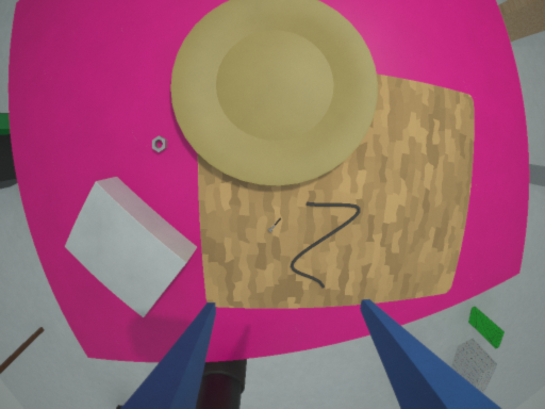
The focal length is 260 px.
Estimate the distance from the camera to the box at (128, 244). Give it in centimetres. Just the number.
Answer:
30.5
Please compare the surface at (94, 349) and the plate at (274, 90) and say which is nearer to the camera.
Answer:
plate at (274, 90)
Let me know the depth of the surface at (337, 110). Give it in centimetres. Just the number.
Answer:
32.3
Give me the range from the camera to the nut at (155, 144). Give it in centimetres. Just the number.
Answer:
33.0
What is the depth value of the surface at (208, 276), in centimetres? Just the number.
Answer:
37.5
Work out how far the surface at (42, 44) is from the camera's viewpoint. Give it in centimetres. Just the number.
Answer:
28.5
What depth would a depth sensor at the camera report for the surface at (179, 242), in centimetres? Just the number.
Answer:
33.9
